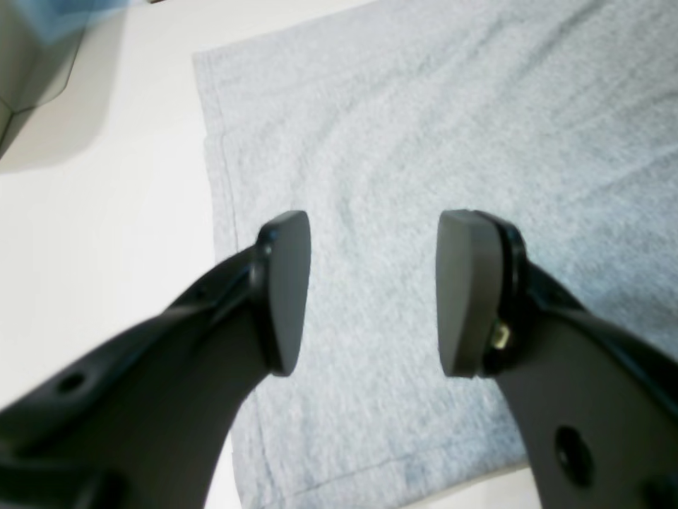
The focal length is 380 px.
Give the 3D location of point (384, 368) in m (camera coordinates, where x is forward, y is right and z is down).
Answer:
(0.205, 0.025, 0.062)

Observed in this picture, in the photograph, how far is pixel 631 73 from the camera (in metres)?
0.260

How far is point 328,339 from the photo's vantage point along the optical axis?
8.74 inches

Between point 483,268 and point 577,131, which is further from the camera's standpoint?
point 577,131

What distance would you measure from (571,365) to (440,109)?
0.864 feet

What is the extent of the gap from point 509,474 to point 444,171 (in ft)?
0.606

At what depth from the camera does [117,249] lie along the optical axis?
301mm

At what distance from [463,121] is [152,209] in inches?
9.68

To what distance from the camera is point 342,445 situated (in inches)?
7.54

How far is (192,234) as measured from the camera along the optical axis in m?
0.289

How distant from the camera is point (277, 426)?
20.5 cm

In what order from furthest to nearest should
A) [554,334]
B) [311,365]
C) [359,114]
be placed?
[359,114]
[311,365]
[554,334]

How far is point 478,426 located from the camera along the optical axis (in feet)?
0.584

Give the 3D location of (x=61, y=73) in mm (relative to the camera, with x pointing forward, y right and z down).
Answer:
(460, -300, -198)

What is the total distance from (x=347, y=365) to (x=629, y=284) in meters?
0.160

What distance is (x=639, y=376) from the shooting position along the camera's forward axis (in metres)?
0.052

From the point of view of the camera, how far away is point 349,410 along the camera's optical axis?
0.199 meters

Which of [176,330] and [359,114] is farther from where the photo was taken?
[359,114]

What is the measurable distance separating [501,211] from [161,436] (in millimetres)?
220

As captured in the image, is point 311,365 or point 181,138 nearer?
point 311,365

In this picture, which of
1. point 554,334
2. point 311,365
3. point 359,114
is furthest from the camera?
point 359,114

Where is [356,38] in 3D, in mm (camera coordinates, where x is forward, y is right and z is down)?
(364, 18, -204)

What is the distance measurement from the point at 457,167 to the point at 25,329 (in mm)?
314
